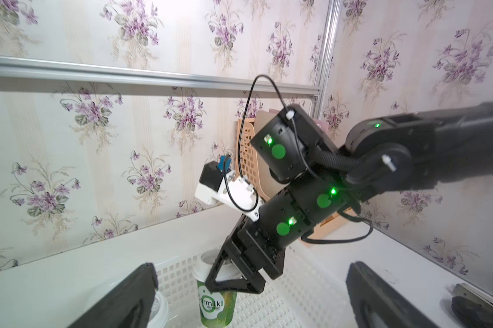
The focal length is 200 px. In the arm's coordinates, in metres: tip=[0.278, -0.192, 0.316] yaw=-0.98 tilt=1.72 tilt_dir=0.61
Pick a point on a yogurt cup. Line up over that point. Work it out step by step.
Yogurt cup: pixel (215, 303)
Going straight down, the gripper lands: below the picture
Error right in the picture ≈ -0.030 m
Error up in the picture ≈ 0.107 m
Picture right, in the arm's axes = (cos(yaw), sin(yaw)) = (cos(-0.98), sin(-0.98)) = (0.557, -0.830)
Picture up, in the arm's axes = (-sin(yaw), cos(yaw)) = (0.830, 0.557)
Move = error right × picture right + error up × picture up = -0.030 × (0.557, -0.830) + 0.107 × (0.830, 0.557) = (0.072, 0.084) m
Target = tip + move = (0.278, -0.192) + (0.072, 0.084) = (0.350, -0.108) m
Distance to move = √(0.072² + 0.084²) = 0.111 m
Lined up already (within 0.02 m)? 0.111 ≥ 0.02, so no
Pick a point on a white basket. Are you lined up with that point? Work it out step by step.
White basket: pixel (301, 307)
Going straight down, the gripper lands: below the picture
Error right in the picture ≈ 0.122 m
Error up in the picture ≈ 0.210 m
Picture right, in the arm's axes = (cos(yaw), sin(yaw)) = (cos(-0.98), sin(-0.98)) = (0.557, -0.830)
Picture up, in the arm's axes = (-sin(yaw), cos(yaw)) = (0.830, 0.557)
Move = error right × picture right + error up × picture up = 0.122 × (0.557, -0.830) + 0.210 × (0.830, 0.557) = (0.242, 0.016) m
Target = tip + move = (0.278, -0.192) + (0.242, 0.016) = (0.520, -0.176) m
Distance to move = √(0.242² + 0.016²) = 0.243 m
Lined up (within 0.02 m)? 0.243 ≥ 0.02, so no
